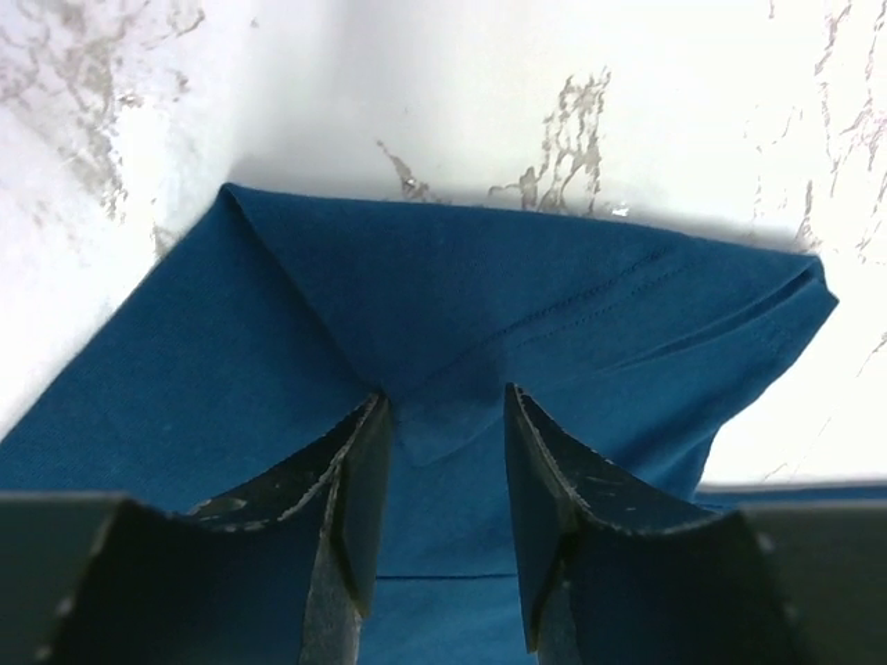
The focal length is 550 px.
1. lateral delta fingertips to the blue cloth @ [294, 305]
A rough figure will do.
The left/right displacement of the blue cloth @ [294, 305] relative to the tool tip is 4 cm to the left.
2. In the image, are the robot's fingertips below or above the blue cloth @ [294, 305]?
The robot's fingertips appear below the blue cloth @ [294, 305] in the image.
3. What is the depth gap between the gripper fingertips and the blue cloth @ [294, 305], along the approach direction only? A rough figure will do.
The remaining forward travel before the fingers are even with the blue cloth @ [294, 305] is 1 cm.
